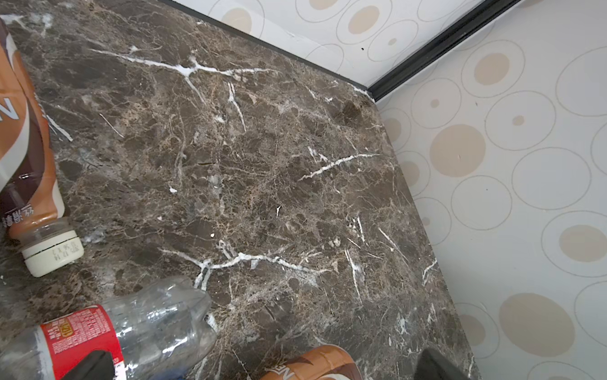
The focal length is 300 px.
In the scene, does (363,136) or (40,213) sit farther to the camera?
(363,136)

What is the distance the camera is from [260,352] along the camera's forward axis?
0.287 meters

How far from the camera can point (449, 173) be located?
708 mm

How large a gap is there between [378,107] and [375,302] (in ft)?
1.659

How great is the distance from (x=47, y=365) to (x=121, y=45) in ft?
0.937

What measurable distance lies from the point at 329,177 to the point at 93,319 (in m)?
0.373

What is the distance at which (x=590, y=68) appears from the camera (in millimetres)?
575

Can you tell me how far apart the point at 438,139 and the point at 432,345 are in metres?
0.404

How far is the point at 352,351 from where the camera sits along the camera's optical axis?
1.244 ft

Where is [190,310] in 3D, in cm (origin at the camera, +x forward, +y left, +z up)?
(20.3, 8.0, -8.0)

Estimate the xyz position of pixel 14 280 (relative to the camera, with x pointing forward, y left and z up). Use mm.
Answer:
(174, 190, -55)

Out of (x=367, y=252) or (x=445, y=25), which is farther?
(x=445, y=25)

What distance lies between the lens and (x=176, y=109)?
0.320 meters

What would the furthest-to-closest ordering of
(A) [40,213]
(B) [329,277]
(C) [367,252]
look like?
(C) [367,252] > (B) [329,277] > (A) [40,213]

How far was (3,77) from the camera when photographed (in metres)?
0.162

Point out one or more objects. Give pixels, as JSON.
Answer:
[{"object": "red-labelled bottle", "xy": [94, 343]}]

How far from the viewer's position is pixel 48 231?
172 millimetres

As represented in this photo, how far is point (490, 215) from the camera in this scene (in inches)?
26.00
